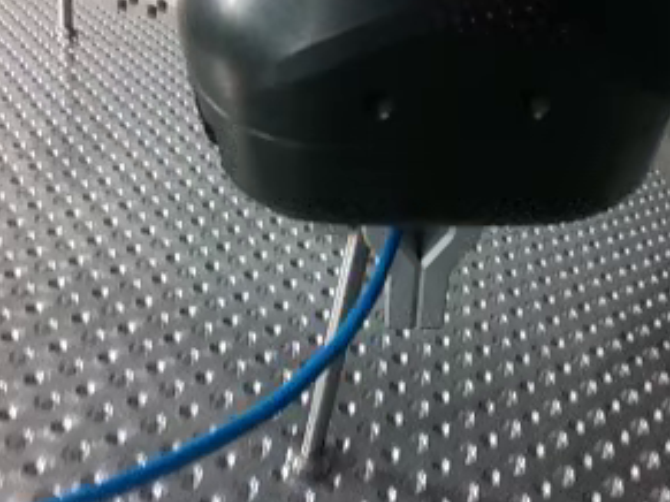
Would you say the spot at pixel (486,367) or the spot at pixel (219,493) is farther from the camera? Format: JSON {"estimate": "spot at pixel (486,367)"}
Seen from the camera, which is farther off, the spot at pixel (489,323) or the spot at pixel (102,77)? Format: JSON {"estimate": "spot at pixel (102,77)"}
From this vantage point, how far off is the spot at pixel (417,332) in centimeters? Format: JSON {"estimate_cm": 33.7}
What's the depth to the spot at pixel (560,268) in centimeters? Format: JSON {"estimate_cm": 41.6}
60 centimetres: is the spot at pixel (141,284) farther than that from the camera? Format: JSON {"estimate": false}
